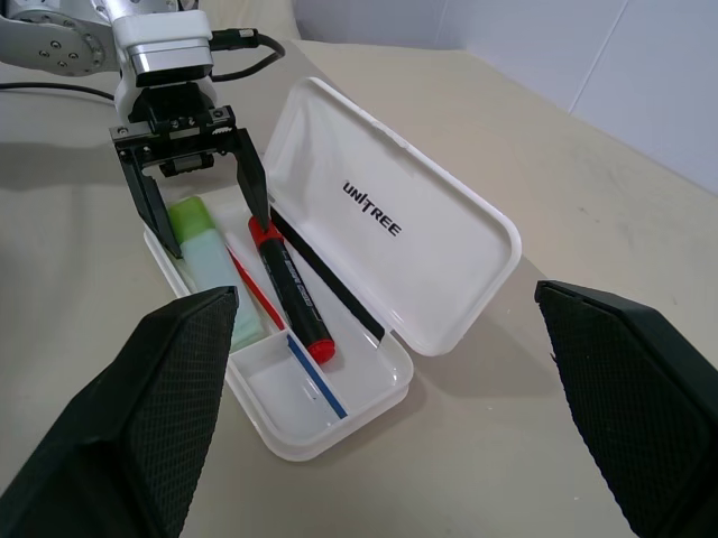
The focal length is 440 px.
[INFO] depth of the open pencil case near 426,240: 255mm
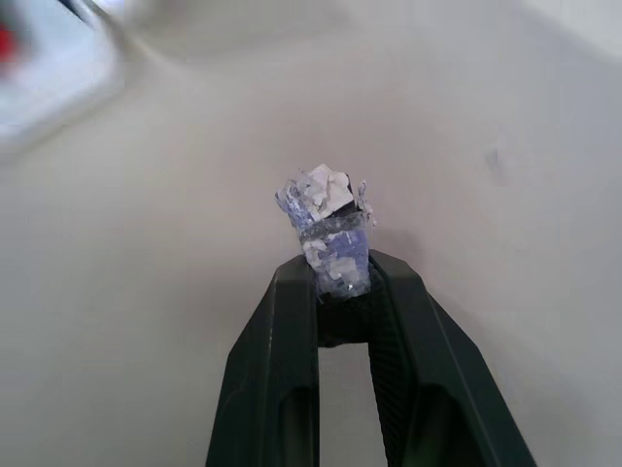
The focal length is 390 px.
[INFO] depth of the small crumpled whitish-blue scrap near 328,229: 84mm
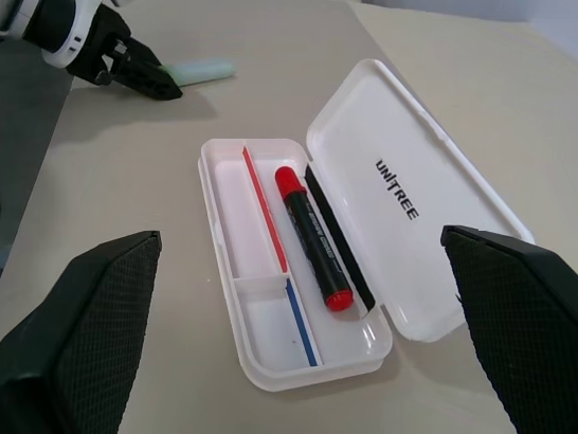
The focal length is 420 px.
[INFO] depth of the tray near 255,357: 231mm
